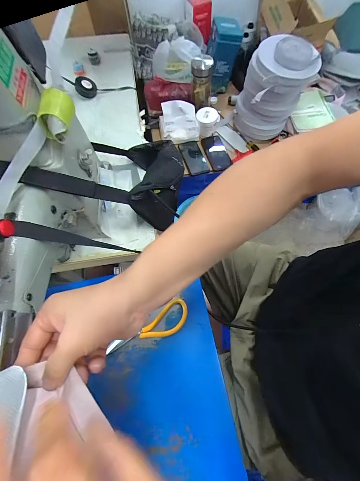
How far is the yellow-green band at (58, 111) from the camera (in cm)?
29.6
